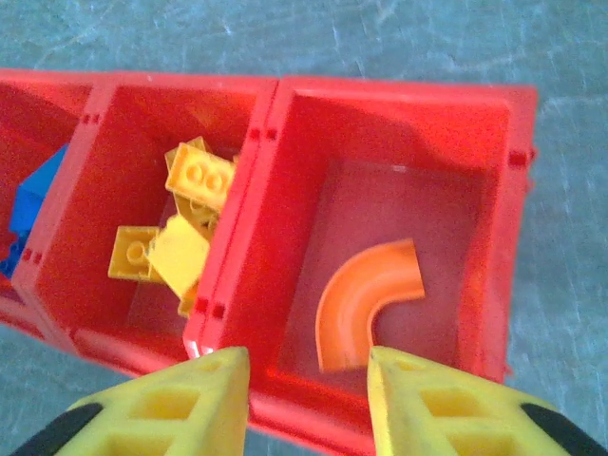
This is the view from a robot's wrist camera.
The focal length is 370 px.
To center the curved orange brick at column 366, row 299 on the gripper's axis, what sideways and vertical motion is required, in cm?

Right 3.2 cm, then down 5.7 cm.

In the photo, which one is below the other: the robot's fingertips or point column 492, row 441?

Point column 492, row 441.

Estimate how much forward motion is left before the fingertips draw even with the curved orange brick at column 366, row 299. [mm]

101 mm.

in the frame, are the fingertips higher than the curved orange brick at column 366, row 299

No.

